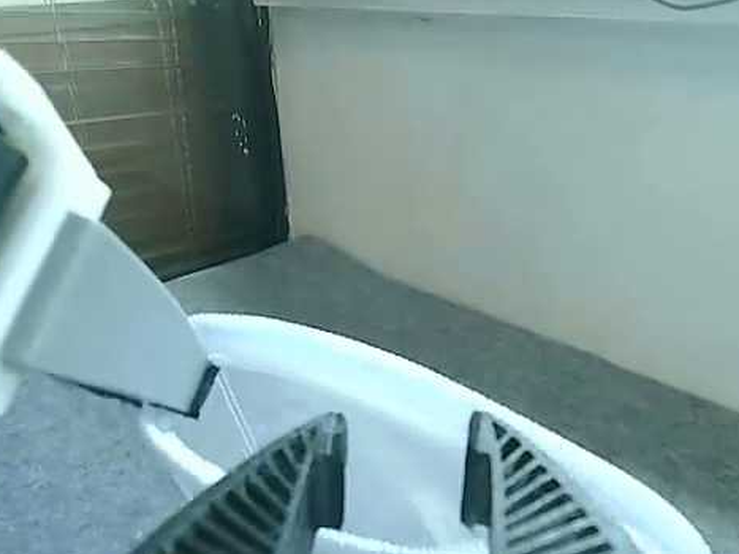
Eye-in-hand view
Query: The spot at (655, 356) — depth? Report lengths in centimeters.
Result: Close to 51.4 centimeters.
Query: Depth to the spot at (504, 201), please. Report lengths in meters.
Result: 0.574 meters or so.
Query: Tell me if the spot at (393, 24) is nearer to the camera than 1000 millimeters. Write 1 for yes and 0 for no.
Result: 1
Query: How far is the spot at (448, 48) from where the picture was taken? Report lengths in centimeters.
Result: Maybe 56.5 centimeters.
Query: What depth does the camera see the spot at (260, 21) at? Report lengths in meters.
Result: Estimated at 0.723 meters.
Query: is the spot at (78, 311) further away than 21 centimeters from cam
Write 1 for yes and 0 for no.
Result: 0
